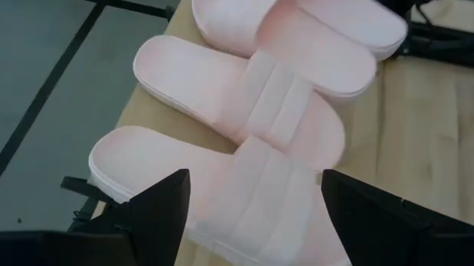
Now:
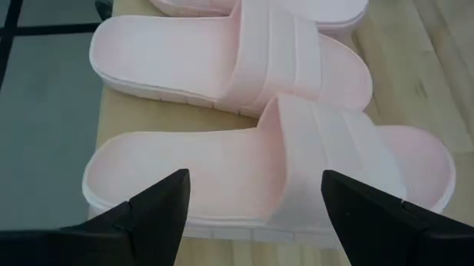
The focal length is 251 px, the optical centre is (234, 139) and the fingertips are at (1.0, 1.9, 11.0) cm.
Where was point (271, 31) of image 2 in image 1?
[267, 84]
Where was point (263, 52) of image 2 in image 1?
[253, 99]
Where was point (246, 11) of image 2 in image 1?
[255, 61]
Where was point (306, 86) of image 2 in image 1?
[277, 137]
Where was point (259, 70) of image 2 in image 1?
[244, 112]
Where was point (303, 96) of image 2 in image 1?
[271, 144]
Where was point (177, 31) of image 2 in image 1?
[204, 60]
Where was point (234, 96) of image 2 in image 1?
[222, 125]
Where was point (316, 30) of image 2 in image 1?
[309, 93]
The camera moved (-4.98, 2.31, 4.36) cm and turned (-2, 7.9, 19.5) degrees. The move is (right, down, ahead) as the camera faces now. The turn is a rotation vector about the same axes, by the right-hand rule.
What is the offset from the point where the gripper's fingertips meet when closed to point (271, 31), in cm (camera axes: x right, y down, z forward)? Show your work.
Same point in image 1: (267, 84)
Lens distortion: small
With the camera's turn undone = (267, 84) rotated by (2, -7.9, -19.5) degrees = (211, 73)
Disparity in x = 211 - 271 = -60 px
Pixels from centre = 211 - 234 = -23 px
Depth = (focal length * move right - pixels from centre * move ahead) / disparity = (251 * (-4.98) - (-23) * 4.36) / (-60) = (-1249.98 - (-100.28)) / (-60) = -1149.7 / (-60) = 19.2 cm
Right of the camera = (x - centre x) * depth / focal length = (271 - 234) * 19.2 / 251 = 2.8 cm
Down from the camera = (y - centre y) * depth / focal length = (31 - 139) * 19.2 / 251 = -8.3 cm
From the fingertips = (right, down, depth) - fingertips = (2.8, -8.3, 19.2) - (1.0, 1.9, 11.0) = (1.8, -10.2, 8.2) cm
If I closed now, would that point be between the fingertips? no
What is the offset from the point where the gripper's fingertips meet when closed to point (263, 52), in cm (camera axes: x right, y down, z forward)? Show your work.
Same point in image 1: (253, 99)
Lens distortion: small
With the camera's turn undone = (253, 99) rotated by (2, -7.9, -19.5) degrees = (203, 92)
Disparity in x = 203 - 263 = -60 px
Pixels from centre = 203 - 234 = -31 px
Depth = (focal length * move right - pixels from centre * move ahead) / disparity = (251 * (-4.98) - (-31) * 4.36) / (-60) = (-1249.98 - (-135.16)) / (-60) = -1114.82 / (-60) = 18.6 cm
Right of the camera = (x - centre x) * depth / focal length = (263 - 234) * 18.6 / 251 = 2.1 cm
Down from the camera = (y - centre y) * depth / focal length = (52 - 139) * 18.6 / 251 = -6.4 cm
From the fingertips = (right, down, depth) - fingertips = (2.1, -6.4, 18.6) - (1.0, 1.9, 11.0) = (1.1, -8.3, 7.6) cm
If I closed now, would that point be between the fingertips? no
